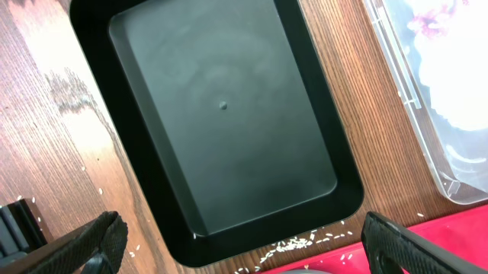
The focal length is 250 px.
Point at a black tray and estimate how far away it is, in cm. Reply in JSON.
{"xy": [206, 65], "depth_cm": 25.2}
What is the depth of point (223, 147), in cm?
26.0
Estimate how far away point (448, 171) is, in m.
0.248
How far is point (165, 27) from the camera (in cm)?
25.0
